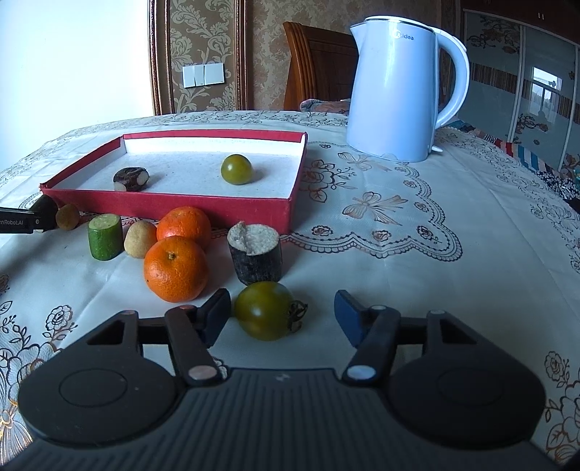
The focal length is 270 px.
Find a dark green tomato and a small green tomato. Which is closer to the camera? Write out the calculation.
Dark green tomato: at (265, 310), depth ≈ 13.2 cm
Small green tomato: at (236, 169), depth ≈ 27.8 cm
Comparison: 13.2 < 27.8
Answer: dark green tomato
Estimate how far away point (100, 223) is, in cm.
19.0
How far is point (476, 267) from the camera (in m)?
0.188
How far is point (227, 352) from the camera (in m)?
0.137
